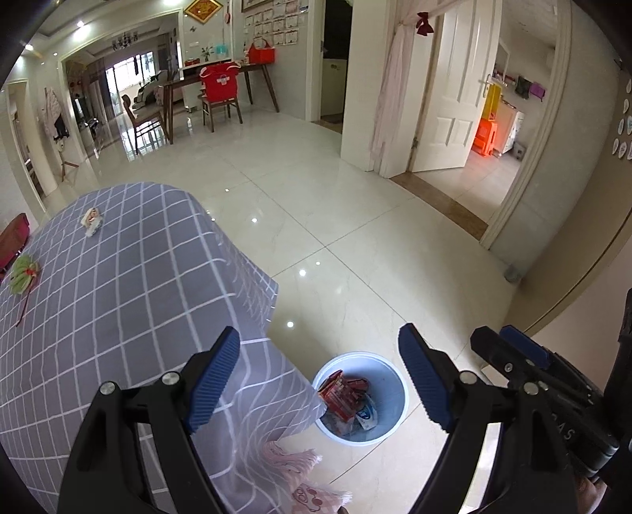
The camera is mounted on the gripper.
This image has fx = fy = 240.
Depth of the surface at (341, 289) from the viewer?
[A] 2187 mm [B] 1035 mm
[B] 1035 mm
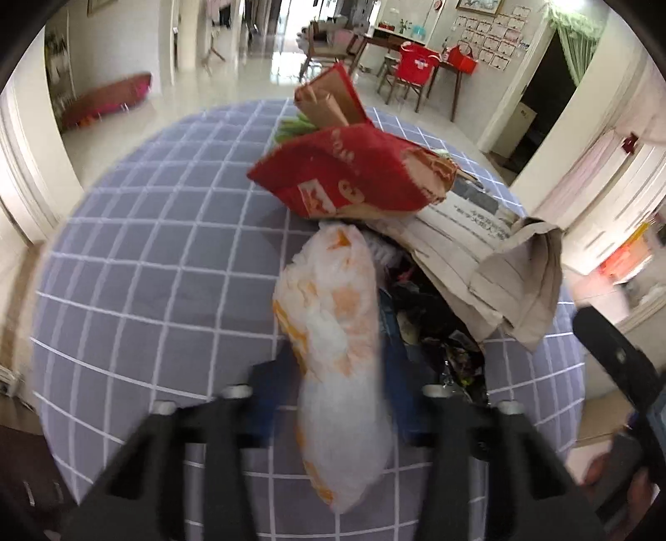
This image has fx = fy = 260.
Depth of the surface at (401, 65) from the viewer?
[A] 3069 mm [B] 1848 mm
[B] 1848 mm
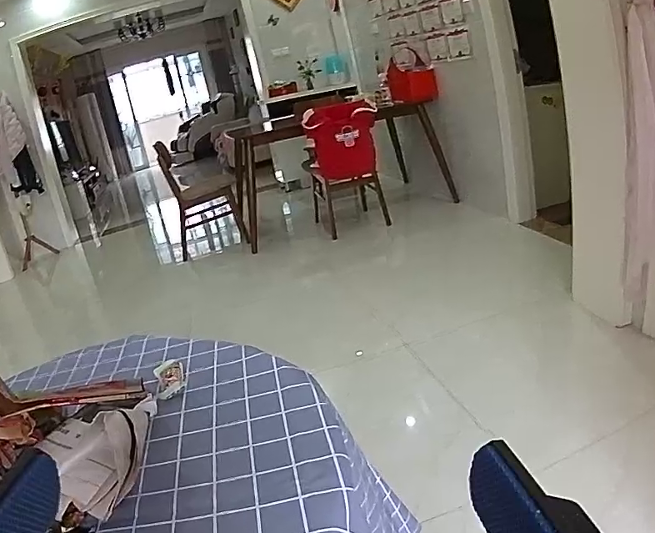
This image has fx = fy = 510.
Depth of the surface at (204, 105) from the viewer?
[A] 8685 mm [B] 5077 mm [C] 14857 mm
[B] 5077 mm
